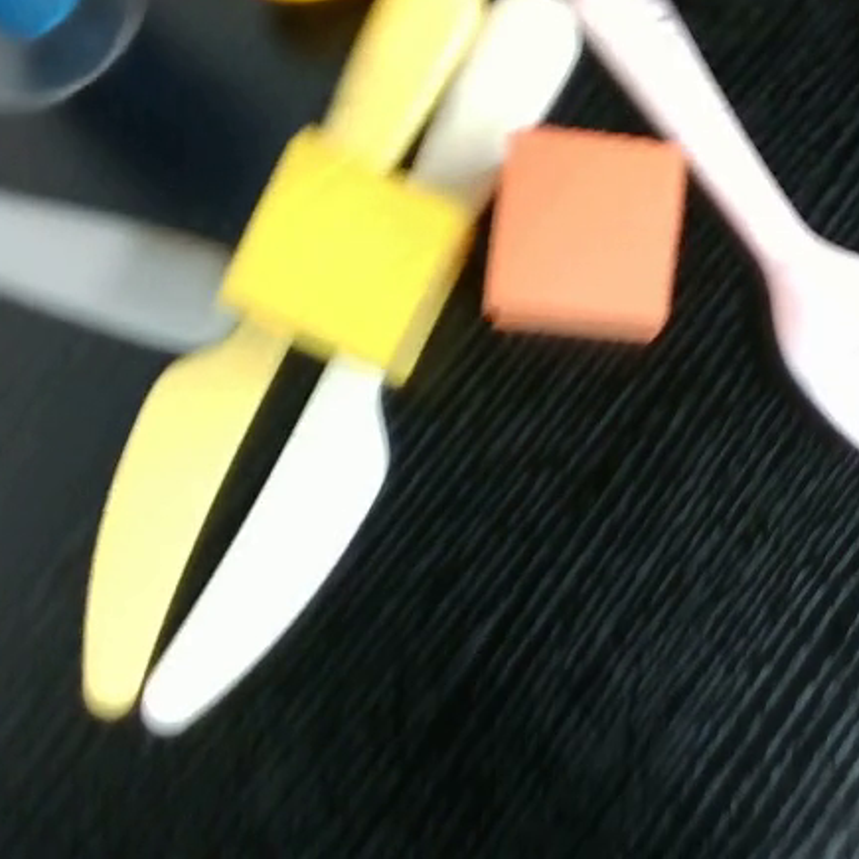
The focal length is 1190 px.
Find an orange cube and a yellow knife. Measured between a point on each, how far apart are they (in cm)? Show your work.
Orange cube: at (585, 234), depth: about 24.9 cm
Yellow knife: at (235, 388), depth: about 28.0 cm
Offset in the image plane: about 8.7 cm
Depth offset = 28.0 - 24.9 = 3.1 cm
Total distance = sqrt(offset in the image plane^2 + depth offset^2) = sqrt(8.7^2 + 3.1^2) = 9.2 cm
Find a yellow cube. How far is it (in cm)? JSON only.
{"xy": [348, 251], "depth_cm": 24.9}
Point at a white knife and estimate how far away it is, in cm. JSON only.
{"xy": [322, 443], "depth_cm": 27.5}
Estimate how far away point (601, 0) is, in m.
0.278
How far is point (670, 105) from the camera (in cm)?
27.7
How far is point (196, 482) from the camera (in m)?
0.279
